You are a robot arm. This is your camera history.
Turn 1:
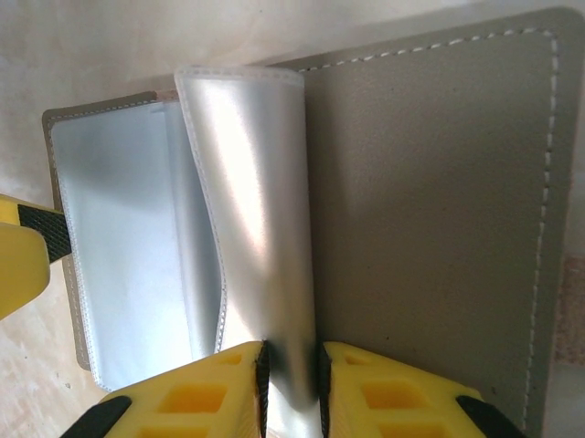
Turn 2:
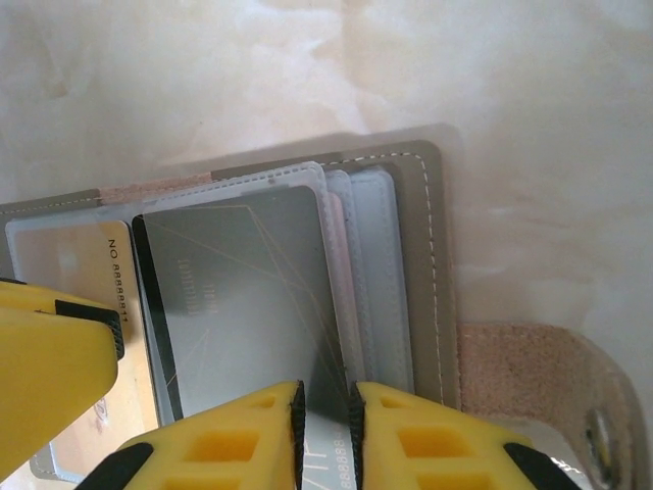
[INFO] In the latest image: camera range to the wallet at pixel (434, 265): 9.1 cm
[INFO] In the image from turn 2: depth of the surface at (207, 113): 10.9 cm
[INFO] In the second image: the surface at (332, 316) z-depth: 9.2 cm
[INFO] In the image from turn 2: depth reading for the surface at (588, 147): 7.6 cm
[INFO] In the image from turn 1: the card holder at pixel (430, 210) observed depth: 7.6 cm
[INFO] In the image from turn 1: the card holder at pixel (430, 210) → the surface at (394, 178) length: 1.0 cm
